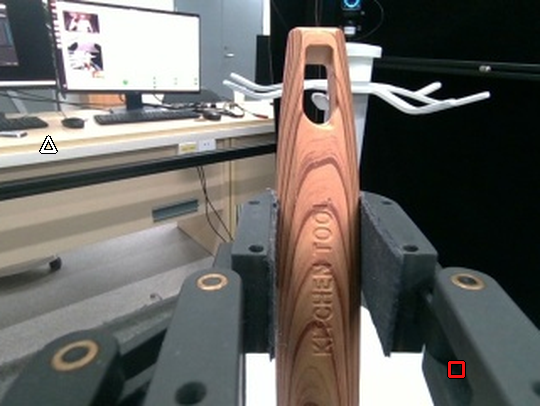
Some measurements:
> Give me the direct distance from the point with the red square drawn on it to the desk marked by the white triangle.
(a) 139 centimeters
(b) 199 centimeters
a
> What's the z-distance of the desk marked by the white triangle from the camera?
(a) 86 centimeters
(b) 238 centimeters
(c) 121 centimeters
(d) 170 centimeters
c
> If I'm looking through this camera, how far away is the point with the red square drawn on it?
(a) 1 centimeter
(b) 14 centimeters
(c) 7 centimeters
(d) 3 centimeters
c
